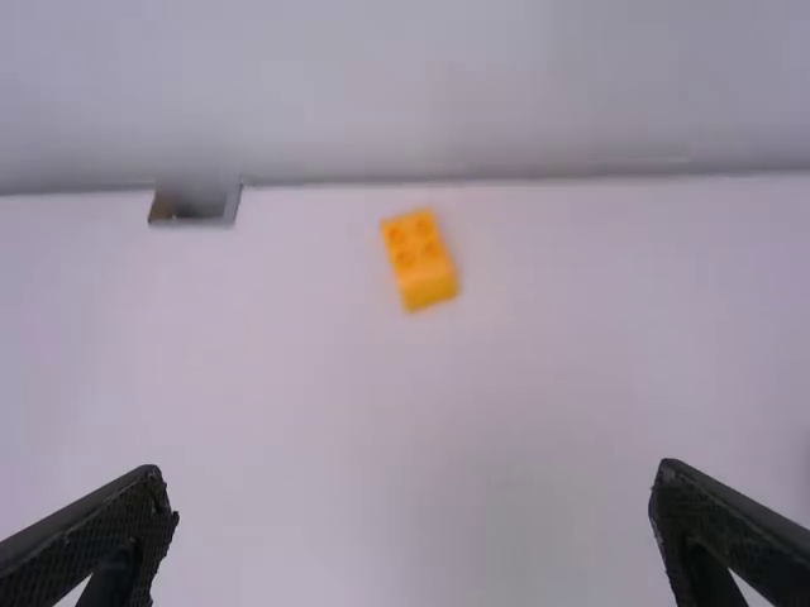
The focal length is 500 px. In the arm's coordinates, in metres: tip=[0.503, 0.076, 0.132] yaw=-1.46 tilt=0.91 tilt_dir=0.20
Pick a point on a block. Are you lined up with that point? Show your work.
Block: pixel (420, 259)
Spot straight below the gripper: (451, 527)
Gap right in the picture ≈ -0.010 m
Gap up in the picture ≈ 0.141 m
Picture right, in the arm's axes = (cos(yaw), sin(yaw)) = (cos(-1.46), sin(-1.46)) = (0.111, -0.994)
Picture up, in the arm's axes = (-sin(yaw), cos(yaw)) = (0.994, 0.111)
Move = gap right · picture right + gap up · picture up = -0.010 · (0.111, -0.994) + 0.141 · (0.994, 0.111) = (0.139, 0.026) m
Goal = tip + move = (0.503, 0.076) + (0.139, 0.026) = (0.642, 0.102) m
Distance to move = √(0.139² + 0.026²) = 0.141 m
Lined up (within 0.02 m)? 0.141 ≥ 0.02, so no
